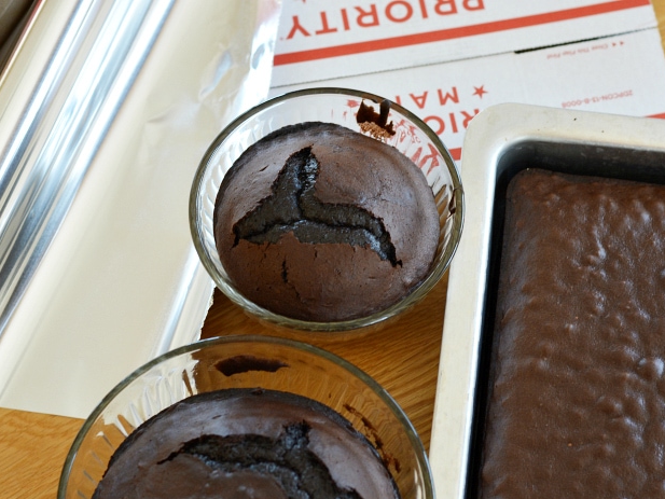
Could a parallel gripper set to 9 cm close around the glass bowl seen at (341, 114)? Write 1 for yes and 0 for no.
0
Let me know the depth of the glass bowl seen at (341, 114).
~675 mm.
